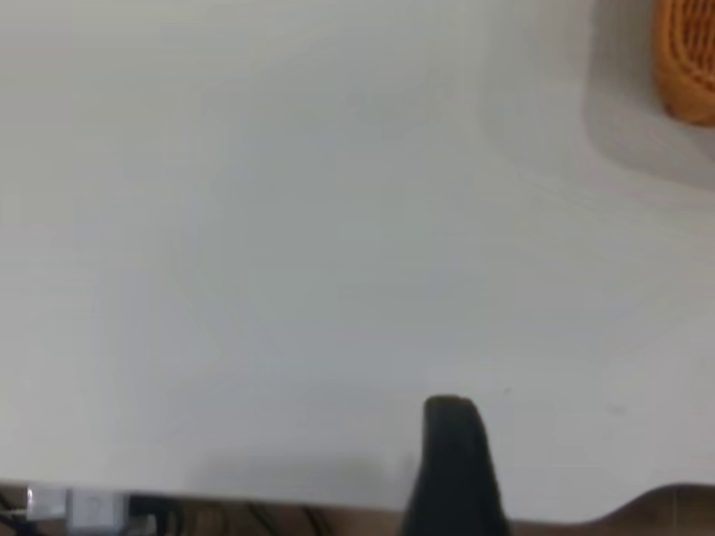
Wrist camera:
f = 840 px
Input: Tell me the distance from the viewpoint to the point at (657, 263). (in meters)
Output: Looks like 0.483 meters.
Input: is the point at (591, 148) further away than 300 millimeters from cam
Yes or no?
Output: Yes
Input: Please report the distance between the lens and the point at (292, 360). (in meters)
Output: About 0.474 meters from the camera.
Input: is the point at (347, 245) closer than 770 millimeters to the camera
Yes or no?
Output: Yes
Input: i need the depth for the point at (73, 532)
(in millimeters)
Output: Around 1189 millimeters.
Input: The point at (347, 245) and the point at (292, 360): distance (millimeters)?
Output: Close to 73 millimeters.
